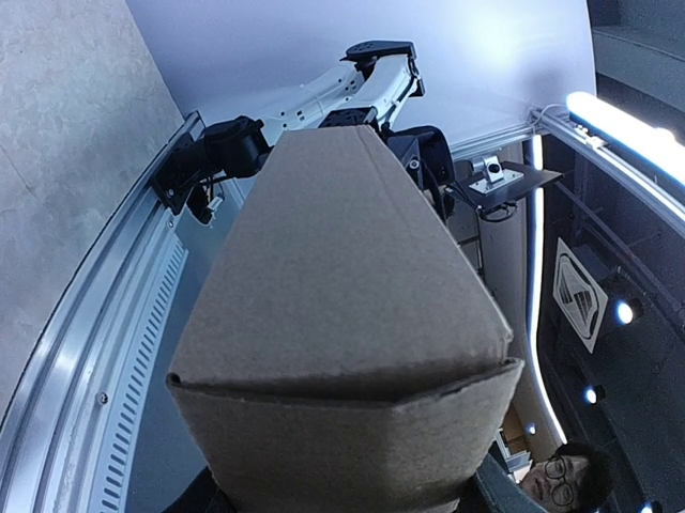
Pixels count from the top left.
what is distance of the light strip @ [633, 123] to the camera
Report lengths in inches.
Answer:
20.0 inches
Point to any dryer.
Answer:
not in the image
